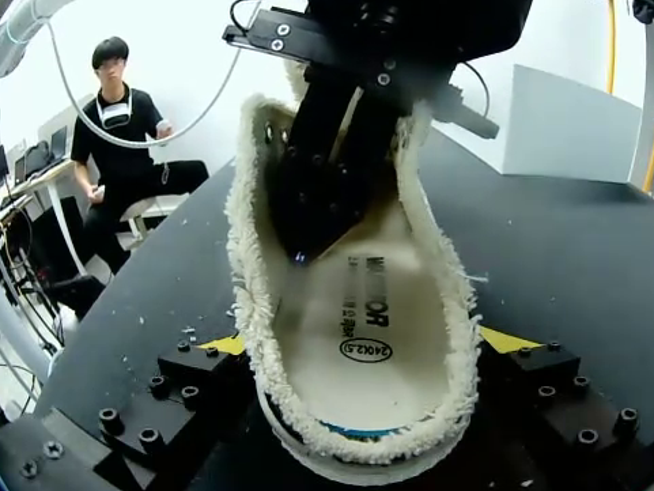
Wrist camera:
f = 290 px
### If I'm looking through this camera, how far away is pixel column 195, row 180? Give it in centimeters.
It's roughly 128.1 cm from the lens.

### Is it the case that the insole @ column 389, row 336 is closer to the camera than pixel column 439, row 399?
No

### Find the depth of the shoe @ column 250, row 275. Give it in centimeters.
Its depth is about 9.1 cm.

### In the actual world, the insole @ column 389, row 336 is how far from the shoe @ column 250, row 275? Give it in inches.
2.1 in

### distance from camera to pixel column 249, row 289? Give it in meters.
Depth: 0.090 m.

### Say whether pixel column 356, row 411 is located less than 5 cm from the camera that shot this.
No

